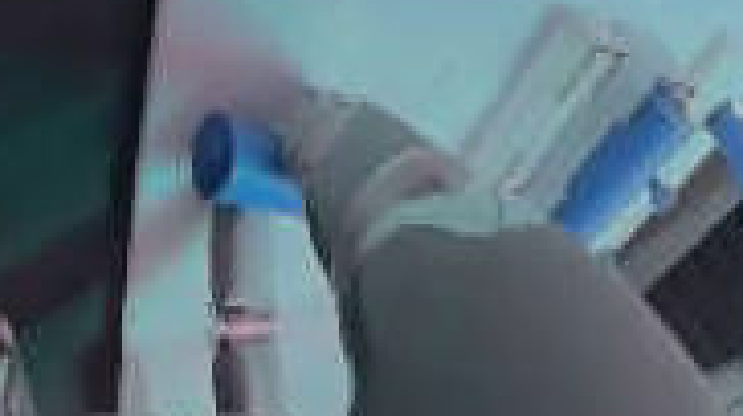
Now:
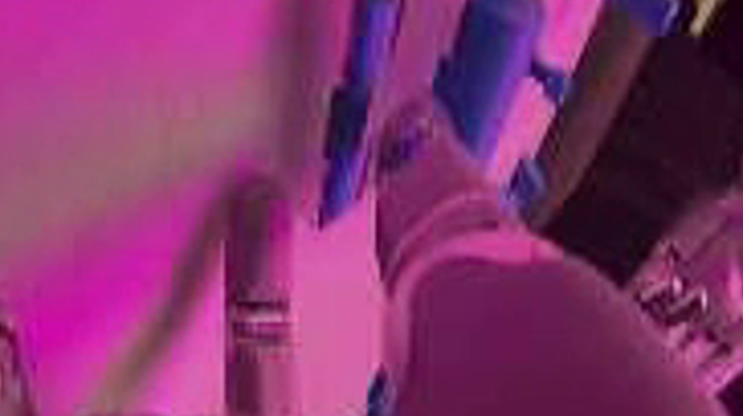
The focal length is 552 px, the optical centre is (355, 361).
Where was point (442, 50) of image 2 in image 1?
[615, 127]
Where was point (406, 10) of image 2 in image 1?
[607, 83]
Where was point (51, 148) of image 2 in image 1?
[392, 16]
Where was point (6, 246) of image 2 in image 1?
[332, 60]
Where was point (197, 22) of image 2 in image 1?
[498, 0]
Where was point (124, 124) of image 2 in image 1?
[431, 34]
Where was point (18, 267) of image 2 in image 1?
[328, 80]
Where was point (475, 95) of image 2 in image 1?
[627, 161]
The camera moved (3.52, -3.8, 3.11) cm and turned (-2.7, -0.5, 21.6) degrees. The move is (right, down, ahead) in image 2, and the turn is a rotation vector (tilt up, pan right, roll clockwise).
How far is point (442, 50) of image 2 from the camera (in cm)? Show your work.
In image 1: (615, 127)
Lens distortion: too large to triangulate
Estimated depth ≈ 13.2 cm
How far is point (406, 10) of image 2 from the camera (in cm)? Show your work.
In image 1: (607, 83)
Lens distortion: too large to triangulate
Estimated depth ≈ 11.6 cm
